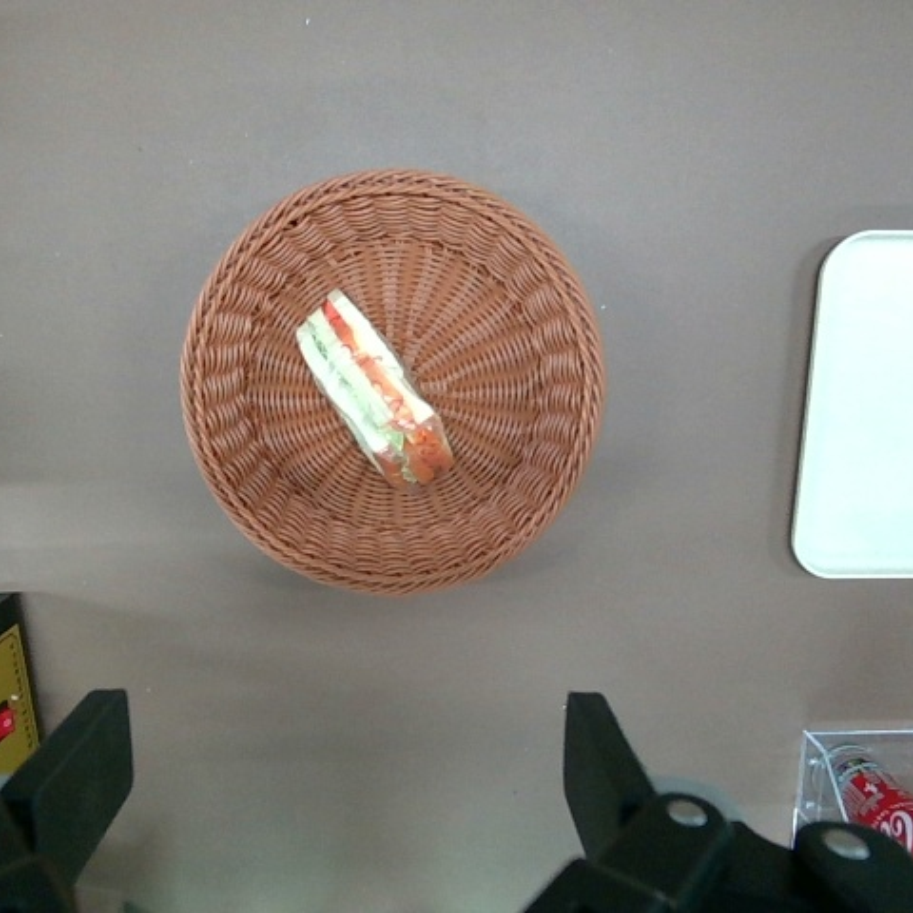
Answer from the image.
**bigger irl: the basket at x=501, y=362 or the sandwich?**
The basket.

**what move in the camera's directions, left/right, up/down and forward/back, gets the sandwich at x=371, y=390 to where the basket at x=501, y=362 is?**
9.2 centimeters to the right, 3.1 centimeters up, 9.2 centimeters forward.

